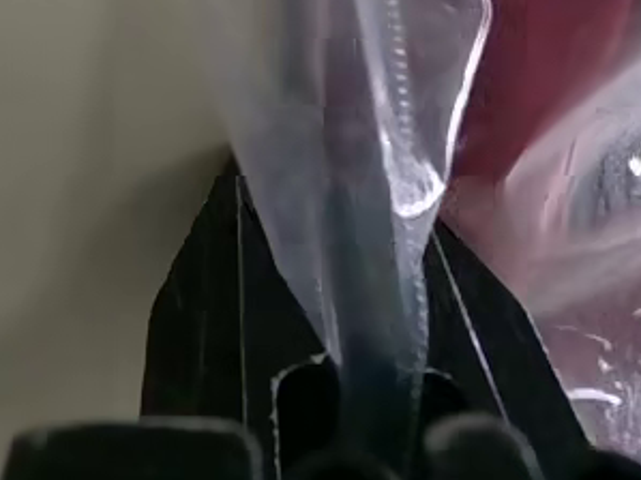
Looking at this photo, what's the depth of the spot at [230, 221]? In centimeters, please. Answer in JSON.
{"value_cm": 7.8}
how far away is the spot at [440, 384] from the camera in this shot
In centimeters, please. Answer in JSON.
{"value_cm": 7.1}
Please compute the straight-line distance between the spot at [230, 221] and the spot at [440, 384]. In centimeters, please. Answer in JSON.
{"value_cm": 2.3}
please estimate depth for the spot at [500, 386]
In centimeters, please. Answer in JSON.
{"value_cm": 7.0}
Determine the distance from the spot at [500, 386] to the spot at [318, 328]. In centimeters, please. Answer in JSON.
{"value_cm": 1.6}
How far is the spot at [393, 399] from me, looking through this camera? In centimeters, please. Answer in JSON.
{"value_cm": 7.2}
